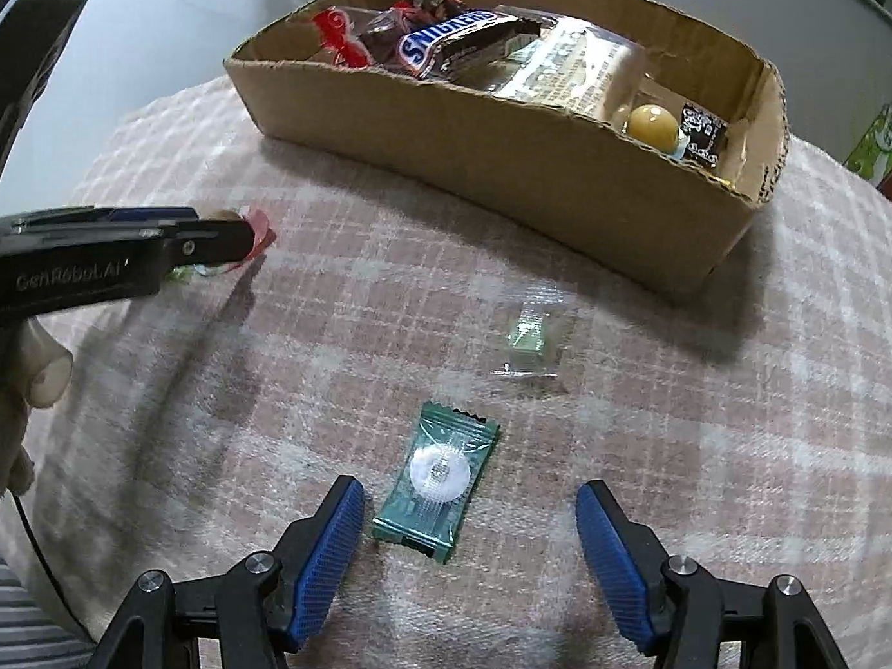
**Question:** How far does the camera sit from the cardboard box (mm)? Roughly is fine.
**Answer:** Its depth is about 110 millimeters.

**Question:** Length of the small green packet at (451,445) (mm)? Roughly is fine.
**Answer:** I make the small green packet at (451,445) about 46 millimeters.

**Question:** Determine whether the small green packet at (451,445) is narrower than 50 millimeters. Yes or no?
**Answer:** yes

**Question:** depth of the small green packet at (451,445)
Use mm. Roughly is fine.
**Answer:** Maybe 123 millimeters.

